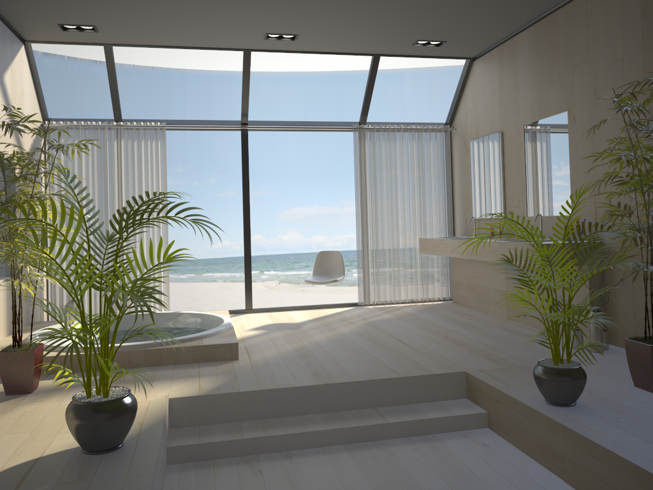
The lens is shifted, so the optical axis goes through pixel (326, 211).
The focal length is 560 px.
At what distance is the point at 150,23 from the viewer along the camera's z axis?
491 centimetres

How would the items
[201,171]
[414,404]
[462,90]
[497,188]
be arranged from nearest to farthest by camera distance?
[414,404], [497,188], [462,90], [201,171]

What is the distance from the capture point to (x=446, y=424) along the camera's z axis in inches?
129

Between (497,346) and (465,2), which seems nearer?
(497,346)

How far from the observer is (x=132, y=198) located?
2748 mm

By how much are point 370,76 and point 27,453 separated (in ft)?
15.9

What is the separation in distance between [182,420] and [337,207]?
13.7 metres

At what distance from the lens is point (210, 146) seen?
16.3m

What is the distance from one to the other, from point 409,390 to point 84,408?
6.34ft

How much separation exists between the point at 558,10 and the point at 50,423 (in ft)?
15.6

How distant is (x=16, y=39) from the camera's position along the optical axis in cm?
504

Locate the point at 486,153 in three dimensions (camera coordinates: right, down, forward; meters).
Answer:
(1.69, -0.61, 5.98)

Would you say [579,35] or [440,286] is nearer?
[579,35]

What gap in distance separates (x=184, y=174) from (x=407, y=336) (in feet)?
40.9

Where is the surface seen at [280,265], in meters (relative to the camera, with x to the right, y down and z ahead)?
(-1.36, 1.61, 16.63)

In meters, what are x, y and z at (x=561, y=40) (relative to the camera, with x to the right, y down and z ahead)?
(1.97, -1.43, 4.73)

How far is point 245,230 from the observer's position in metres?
6.31

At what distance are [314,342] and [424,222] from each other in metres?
2.56

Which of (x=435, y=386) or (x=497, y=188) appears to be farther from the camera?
(x=497, y=188)

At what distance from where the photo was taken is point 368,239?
654 cm

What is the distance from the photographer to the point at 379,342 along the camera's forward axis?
15.0 feet

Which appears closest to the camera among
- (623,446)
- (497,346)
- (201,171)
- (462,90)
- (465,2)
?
(623,446)

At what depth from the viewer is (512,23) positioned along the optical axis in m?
5.17
